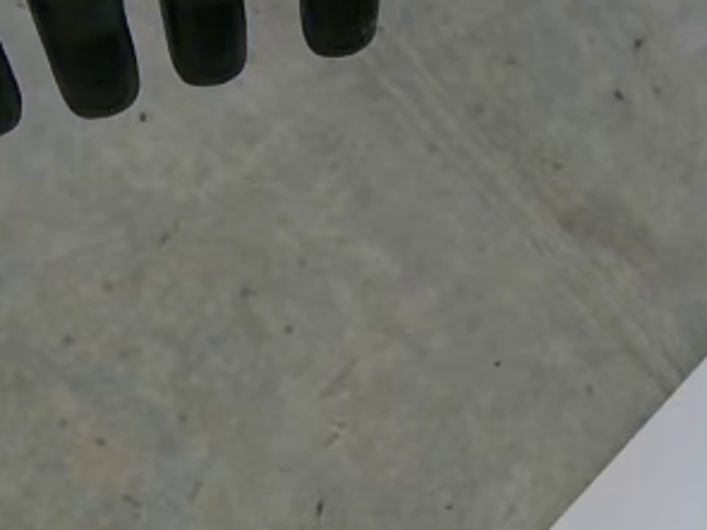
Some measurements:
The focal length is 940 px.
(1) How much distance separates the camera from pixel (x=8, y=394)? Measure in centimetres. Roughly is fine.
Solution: Approximately 47 cm.
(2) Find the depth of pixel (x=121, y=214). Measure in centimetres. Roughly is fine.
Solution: Approximately 51 cm.
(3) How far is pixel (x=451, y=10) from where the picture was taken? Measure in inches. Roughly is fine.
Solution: Approximately 23 in.
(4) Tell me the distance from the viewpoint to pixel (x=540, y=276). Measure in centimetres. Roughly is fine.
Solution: Approximately 55 cm.
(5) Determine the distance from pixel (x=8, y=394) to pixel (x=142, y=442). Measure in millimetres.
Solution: Approximately 70 mm.
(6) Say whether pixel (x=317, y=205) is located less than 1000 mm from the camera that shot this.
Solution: Yes.
